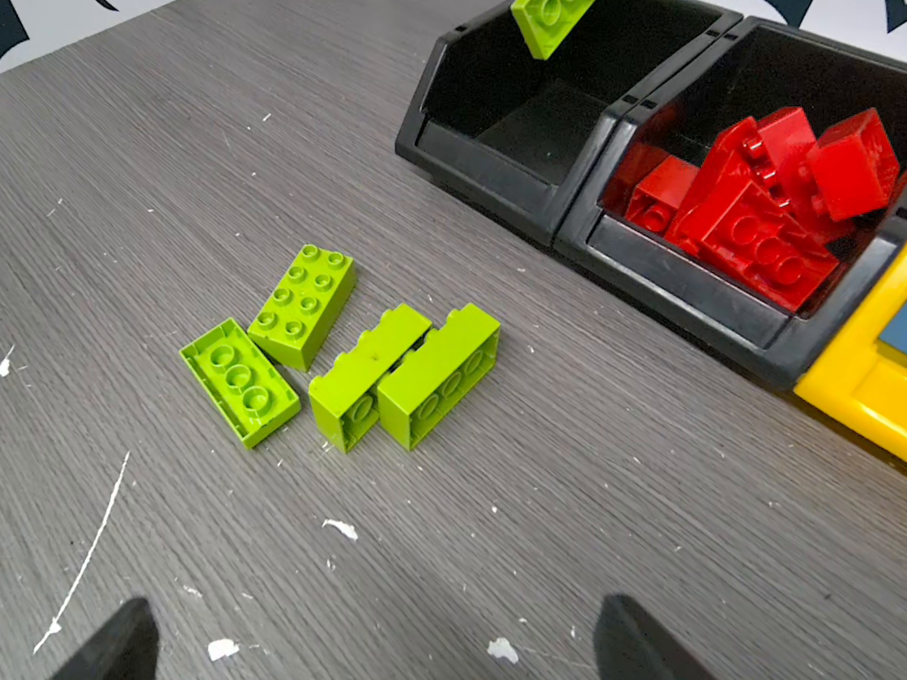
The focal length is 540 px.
1. How wide is the green lego at [256, 400], for grasping purposes? [mm] No need to be exact. Reply in plain English.
Around 32 millimetres across.
2. Which one is more in the foreground, the joined black bin at [768, 66] or the green brick at [450, 363]? Reply in plain English.
the green brick
3. How far is the joined black bin at [768, 66] away from the green lego at [256, 400]? [mm] No need to be exact. Reply in plain English.
Looks like 345 millimetres.
4. In this picture, how far from the camera is the green lego at [256, 400]? [mm] No need to be exact. Reply in plain English.
Around 265 millimetres.
